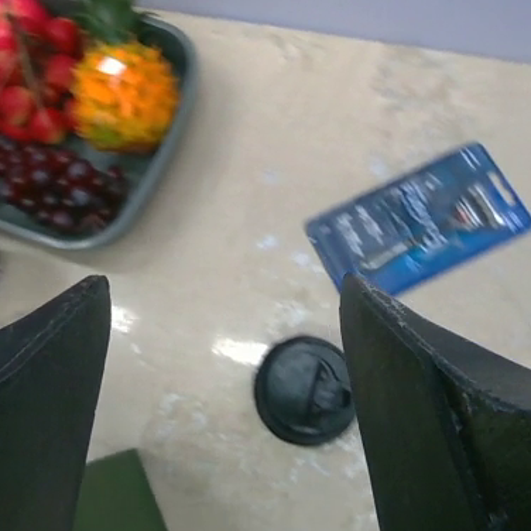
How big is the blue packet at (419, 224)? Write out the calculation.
True size ≈ 19.7 cm
Edges: (327, 269), (507, 182)
Size in pixels = √((507 - 327)² + (269 - 182)²) = 200 px
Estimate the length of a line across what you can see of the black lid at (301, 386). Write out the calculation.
True size ≈ 9.2 cm
Edges: (292, 337), (312, 446)
Size in pixels = √((312 - 292)² + (446 - 337)²) = 111 px
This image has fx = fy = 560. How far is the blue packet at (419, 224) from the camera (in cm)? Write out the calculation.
Distance = focal length × true size / size in pixels = 560 × 19.7 / 200 = 55.2 cm
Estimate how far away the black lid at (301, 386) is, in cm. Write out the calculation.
Distance = focal length × true size / size in pixels = 560 × 9.2 / 111 = 46.4 cm
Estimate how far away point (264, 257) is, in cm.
54.4
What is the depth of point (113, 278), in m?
0.55
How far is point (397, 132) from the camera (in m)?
0.57
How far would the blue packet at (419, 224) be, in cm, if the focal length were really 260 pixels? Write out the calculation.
Distance = focal length × true size / size in pixels = 260 × 19.7 / 200 = 25.6 cm
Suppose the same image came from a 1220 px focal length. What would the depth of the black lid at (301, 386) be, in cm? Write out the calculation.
Distance = focal length × true size / size in pixels = 1220 × 9.2 / 111 = 101.1 cm
